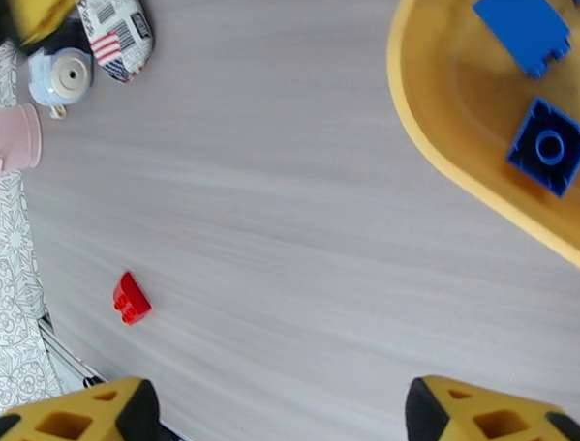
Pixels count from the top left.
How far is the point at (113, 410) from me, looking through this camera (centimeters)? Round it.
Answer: The camera is 7 centimeters from the point at (113, 410).
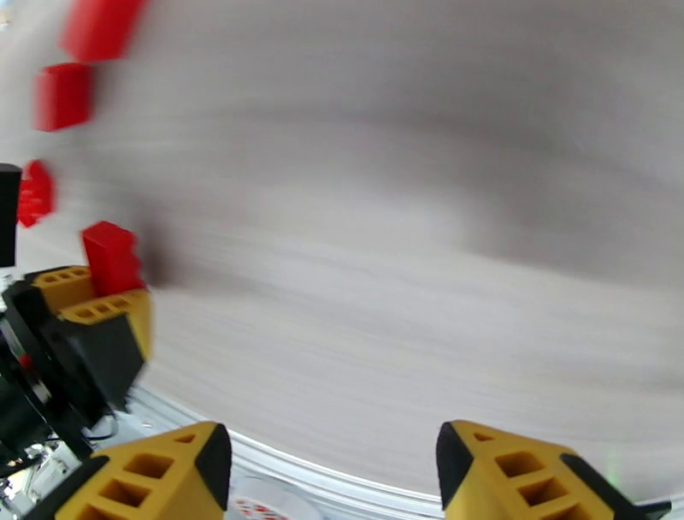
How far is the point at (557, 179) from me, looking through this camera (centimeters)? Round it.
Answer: The camera is 11 centimeters from the point at (557, 179).
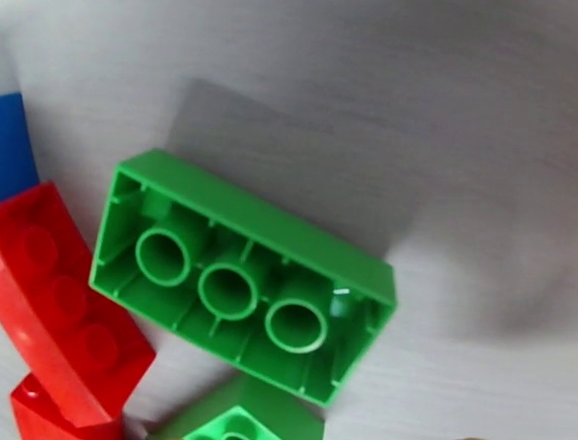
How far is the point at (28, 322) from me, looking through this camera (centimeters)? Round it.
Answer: The camera is 9 centimeters from the point at (28, 322).
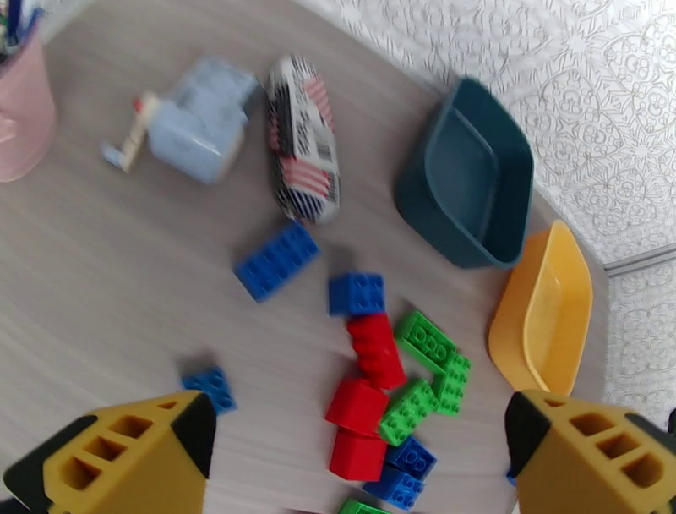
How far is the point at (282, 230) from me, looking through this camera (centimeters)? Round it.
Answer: The camera is 30 centimeters from the point at (282, 230).
